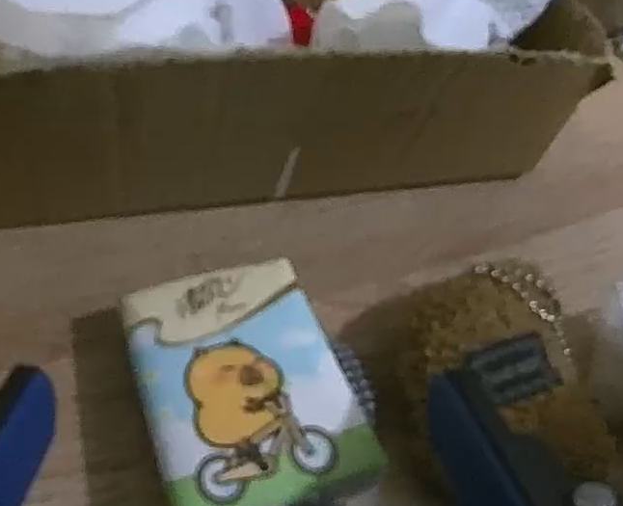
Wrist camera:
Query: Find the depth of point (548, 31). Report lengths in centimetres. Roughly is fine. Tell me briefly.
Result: The distance between the lens and point (548, 31) is 21cm.
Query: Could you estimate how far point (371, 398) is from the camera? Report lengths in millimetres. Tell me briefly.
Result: Along the camera's viewing axis, point (371, 398) is 155mm out.
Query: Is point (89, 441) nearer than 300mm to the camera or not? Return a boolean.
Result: True
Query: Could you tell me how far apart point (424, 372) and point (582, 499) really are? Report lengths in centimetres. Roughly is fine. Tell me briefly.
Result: From point (424, 372) to point (582, 499) it is 7cm.
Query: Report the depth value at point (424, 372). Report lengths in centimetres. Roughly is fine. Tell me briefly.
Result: Point (424, 372) lies at roughly 14cm from the camera.
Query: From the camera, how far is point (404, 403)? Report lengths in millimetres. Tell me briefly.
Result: Along the camera's viewing axis, point (404, 403) is 161mm out.
